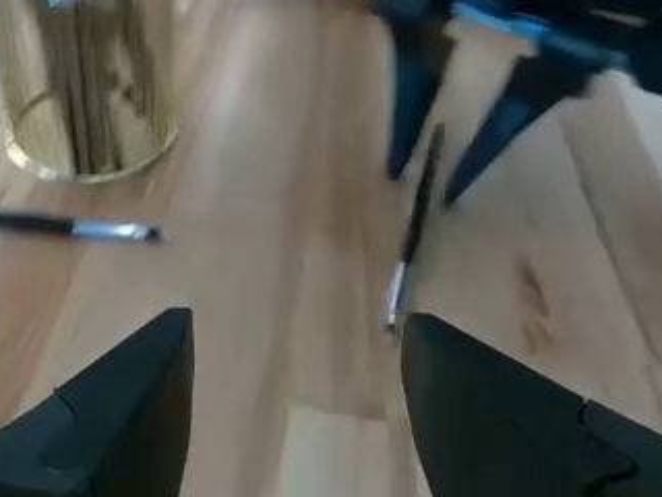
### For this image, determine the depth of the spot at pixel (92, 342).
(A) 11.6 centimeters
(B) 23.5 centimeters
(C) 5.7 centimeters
B

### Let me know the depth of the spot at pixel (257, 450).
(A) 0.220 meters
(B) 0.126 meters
A

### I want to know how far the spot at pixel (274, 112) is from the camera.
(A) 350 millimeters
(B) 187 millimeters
A

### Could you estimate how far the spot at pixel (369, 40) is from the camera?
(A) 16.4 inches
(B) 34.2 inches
A

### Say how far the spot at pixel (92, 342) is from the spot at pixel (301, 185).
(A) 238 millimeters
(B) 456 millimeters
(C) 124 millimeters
C

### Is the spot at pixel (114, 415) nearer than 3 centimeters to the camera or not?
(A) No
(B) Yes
A

